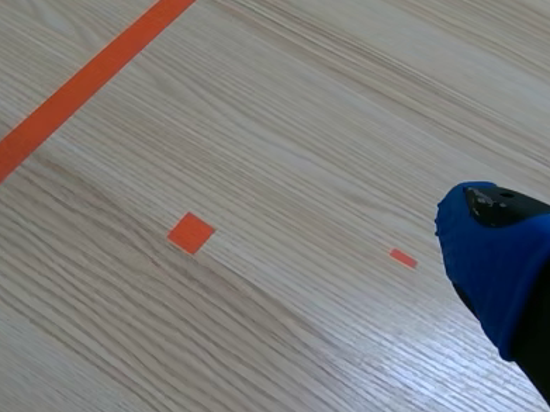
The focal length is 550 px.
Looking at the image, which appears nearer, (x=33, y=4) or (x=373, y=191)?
(x=373, y=191)

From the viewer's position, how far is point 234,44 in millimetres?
374

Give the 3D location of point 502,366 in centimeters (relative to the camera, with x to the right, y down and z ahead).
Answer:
(12.2, 8.6, 29.9)

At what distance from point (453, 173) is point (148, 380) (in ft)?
0.723

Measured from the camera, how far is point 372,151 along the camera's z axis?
1.148ft

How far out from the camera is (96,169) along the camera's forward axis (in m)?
0.316

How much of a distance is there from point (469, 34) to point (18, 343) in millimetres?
365

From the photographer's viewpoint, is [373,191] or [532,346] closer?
[532,346]

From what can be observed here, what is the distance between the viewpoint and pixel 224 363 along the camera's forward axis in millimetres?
278

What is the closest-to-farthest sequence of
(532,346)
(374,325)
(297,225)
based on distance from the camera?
(532,346), (374,325), (297,225)

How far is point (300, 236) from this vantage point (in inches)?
12.43

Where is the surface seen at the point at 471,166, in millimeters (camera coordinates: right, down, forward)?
(127, -26, 356)

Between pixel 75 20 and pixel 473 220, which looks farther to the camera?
pixel 75 20

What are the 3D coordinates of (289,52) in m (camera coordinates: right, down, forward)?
(0.010, -0.106, 0.378)

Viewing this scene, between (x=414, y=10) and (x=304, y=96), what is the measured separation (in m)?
0.128

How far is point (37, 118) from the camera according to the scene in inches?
12.80

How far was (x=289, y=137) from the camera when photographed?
13.62 inches

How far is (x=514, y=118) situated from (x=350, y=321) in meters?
0.193

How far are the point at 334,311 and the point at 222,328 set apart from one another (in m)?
0.060

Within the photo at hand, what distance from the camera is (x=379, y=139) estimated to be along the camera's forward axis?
35.5 cm

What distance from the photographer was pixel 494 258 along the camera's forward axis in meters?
0.096

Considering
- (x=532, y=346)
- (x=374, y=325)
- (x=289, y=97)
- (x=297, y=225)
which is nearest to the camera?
(x=532, y=346)
